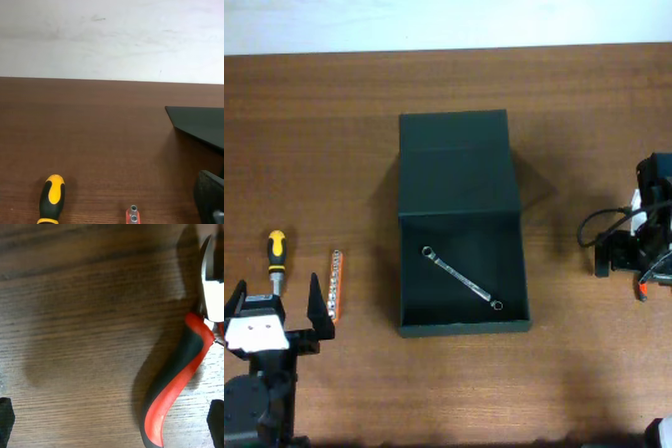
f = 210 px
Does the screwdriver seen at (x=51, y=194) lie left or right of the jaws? left
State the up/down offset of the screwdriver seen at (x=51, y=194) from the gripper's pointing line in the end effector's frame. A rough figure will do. down by 5 inches
